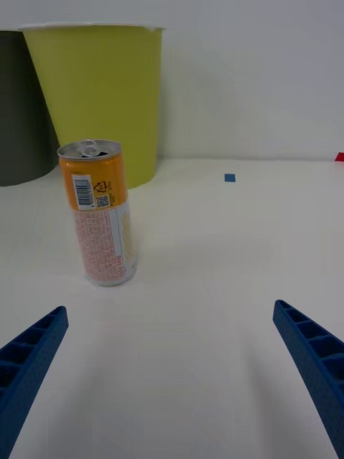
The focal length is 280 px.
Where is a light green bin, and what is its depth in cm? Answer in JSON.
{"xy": [96, 93], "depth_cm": 37.8}
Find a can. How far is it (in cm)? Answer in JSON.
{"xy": [100, 212], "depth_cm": 23.3}
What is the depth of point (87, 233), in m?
0.241
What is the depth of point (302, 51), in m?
0.486
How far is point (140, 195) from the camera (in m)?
0.460
